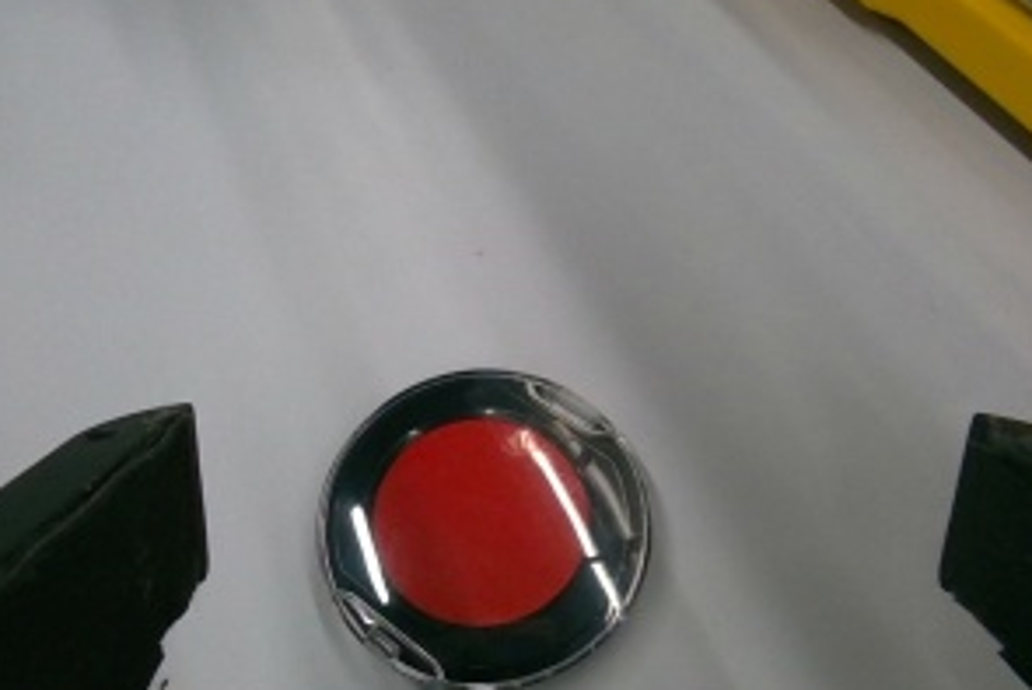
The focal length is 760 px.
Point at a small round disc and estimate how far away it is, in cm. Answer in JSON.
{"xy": [488, 527], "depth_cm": 14.4}
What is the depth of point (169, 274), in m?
0.181
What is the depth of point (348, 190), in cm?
19.2
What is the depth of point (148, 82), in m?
0.214
